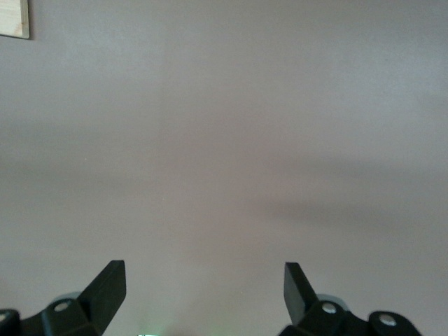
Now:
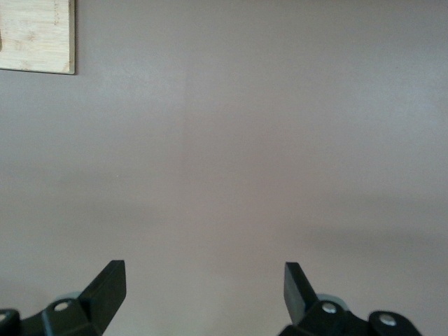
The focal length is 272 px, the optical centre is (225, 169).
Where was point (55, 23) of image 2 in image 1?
out of view
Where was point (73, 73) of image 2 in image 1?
[27, 37]
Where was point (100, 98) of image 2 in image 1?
[63, 70]
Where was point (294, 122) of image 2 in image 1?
[279, 110]
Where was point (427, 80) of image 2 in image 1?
[413, 75]
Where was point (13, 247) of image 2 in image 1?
out of view
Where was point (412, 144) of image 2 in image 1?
[392, 139]
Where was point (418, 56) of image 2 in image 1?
[409, 49]
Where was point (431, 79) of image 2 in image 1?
[418, 74]
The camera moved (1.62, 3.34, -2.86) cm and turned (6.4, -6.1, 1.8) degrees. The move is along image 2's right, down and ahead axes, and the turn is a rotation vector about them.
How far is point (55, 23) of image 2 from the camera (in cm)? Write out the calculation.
In image 1: out of view, so can't triangulate
Depth ≈ 52.8 cm
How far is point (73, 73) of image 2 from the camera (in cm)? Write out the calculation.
In image 1: (27, 37)
Lens distortion: small
Without the rotation = (27, 37) rotated by (-6.4, 6.1, -1.8) degrees = (72, 85)
Shift in y = 85 - 73 = 12 px
Pixels from centre = 85 - 169 = -84 px
Depth = (focal length · move down - pixels from centre · move ahead) / shift = (272 · 3.34 - (-84) · (-2.86)) / 12 = (908.48 - 240.24) / 12 = 668.24 / 12 = 55.7 cm
